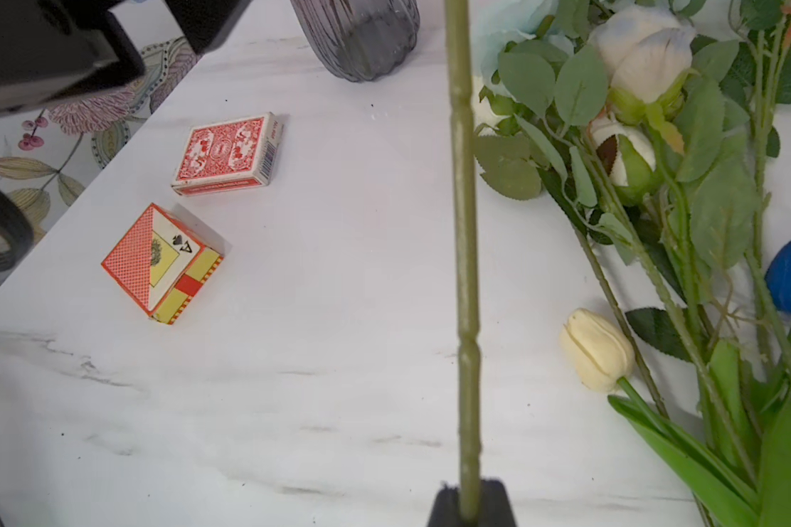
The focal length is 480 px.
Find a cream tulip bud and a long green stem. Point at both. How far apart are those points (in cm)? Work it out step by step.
Cream tulip bud: at (599, 350), depth ≈ 25.8 cm
Long green stem: at (760, 284), depth ≈ 26.3 cm
Gap in the image plane ≈ 9.6 cm
Depth gap = 26.3 − 25.8 = 0.5 cm
Distance = √(gap in the image plane² + depth gap²) = √(9.6² + 0.5²) = 9.6 cm
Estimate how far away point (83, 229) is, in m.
0.478
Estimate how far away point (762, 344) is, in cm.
26.2
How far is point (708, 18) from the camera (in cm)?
36.6
